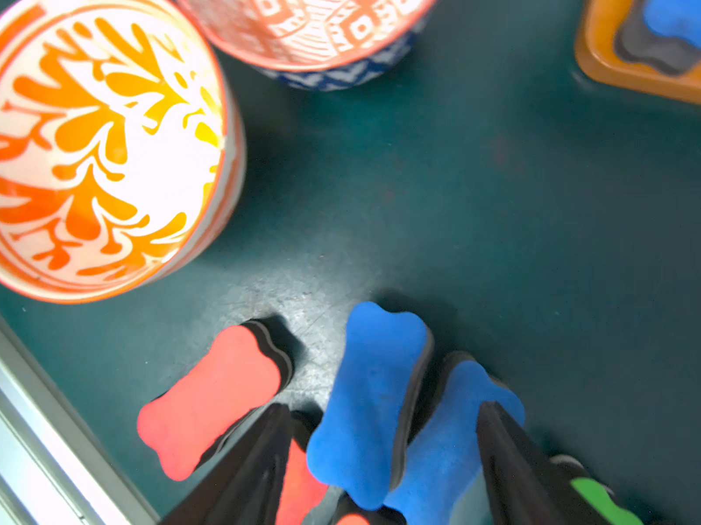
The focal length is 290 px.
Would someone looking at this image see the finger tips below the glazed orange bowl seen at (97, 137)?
yes

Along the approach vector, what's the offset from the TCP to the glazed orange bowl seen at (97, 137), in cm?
8.8 cm

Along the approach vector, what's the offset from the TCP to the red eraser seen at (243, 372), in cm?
4.2 cm

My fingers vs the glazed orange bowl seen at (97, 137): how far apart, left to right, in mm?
left by 138 mm

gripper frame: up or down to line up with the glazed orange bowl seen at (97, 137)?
up

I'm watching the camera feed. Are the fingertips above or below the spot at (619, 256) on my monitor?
below

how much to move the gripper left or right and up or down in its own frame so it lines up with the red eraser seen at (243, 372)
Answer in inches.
left by 2.6 in, down by 0.9 in

